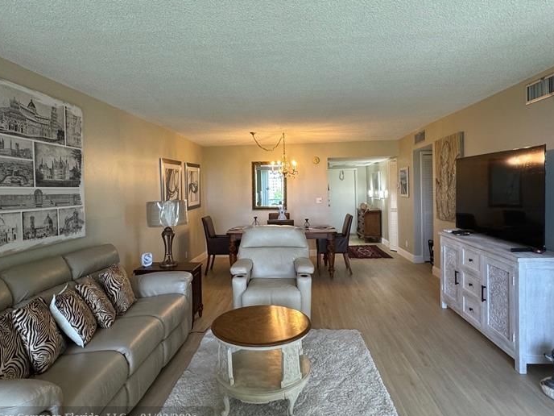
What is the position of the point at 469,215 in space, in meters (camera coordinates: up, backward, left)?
(-0.08, -3.65, -2.15)

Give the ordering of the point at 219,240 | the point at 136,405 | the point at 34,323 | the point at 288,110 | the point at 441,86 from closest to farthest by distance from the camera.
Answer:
the point at 34,323
the point at 136,405
the point at 441,86
the point at 288,110
the point at 219,240

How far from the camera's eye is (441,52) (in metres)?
2.39

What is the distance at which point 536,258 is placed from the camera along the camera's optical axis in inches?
99.2

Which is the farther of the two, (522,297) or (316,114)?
(316,114)

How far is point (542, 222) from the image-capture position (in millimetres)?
2600

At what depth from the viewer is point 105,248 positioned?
3.07m

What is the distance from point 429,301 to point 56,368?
3.92 m

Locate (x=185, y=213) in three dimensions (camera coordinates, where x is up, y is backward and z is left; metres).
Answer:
(-0.06, -3.77, 1.06)

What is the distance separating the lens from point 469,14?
6.12 feet

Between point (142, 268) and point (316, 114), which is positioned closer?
point (142, 268)

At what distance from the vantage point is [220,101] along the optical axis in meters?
3.62

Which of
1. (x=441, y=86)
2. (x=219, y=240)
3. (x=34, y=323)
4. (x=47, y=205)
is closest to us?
(x=34, y=323)

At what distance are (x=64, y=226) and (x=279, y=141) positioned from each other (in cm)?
436

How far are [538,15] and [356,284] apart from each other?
380 cm

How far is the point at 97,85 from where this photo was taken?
299 centimetres

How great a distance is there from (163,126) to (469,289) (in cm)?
449

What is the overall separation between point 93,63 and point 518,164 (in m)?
3.61

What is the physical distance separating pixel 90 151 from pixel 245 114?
1864 millimetres

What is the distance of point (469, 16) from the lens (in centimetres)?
188

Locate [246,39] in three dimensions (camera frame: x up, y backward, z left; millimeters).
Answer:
(1125, -2135, 203)

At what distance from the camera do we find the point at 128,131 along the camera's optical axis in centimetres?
401

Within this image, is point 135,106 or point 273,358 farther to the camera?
point 135,106
